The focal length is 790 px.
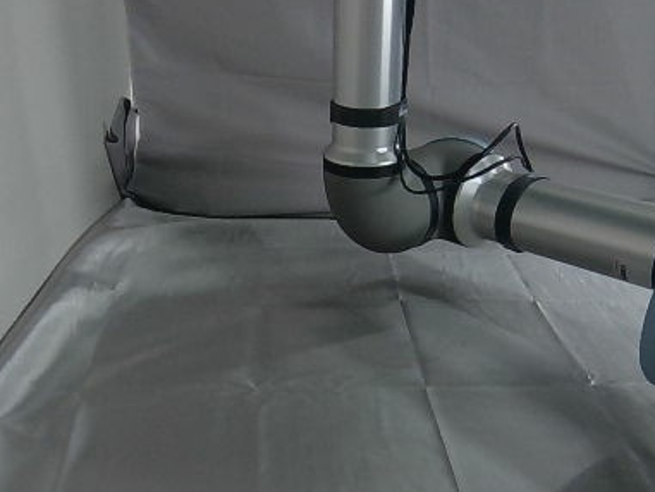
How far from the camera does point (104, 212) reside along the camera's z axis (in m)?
1.23

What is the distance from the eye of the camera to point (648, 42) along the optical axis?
1346mm

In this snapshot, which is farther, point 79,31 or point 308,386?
point 79,31

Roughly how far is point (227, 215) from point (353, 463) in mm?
725

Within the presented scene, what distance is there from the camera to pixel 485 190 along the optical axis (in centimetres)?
96.4

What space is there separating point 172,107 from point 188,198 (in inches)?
6.26

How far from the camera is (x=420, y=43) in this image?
134.4 cm

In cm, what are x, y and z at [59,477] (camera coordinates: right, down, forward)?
(-24.5, 21.1, 69.7)

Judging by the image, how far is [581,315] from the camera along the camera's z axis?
1060 mm

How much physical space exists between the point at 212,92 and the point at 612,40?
0.66m

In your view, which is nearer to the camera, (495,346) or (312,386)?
(312,386)

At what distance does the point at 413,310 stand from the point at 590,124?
0.55 m

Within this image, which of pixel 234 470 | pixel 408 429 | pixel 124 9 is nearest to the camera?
pixel 234 470

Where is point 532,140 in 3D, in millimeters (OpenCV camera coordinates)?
(345, -177, 1396)

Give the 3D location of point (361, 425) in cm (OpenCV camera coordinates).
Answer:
(3.5, 18.4, 80.8)

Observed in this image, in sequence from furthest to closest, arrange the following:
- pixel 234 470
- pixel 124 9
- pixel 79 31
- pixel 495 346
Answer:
1. pixel 124 9
2. pixel 79 31
3. pixel 495 346
4. pixel 234 470

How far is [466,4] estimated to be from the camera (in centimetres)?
132.7

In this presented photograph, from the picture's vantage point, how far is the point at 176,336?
94.7 cm

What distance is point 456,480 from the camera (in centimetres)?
73.6

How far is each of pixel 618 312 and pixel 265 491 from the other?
1.929 ft

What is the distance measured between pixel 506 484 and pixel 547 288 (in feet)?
1.48

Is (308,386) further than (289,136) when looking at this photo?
No

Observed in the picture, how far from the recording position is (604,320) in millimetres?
1052
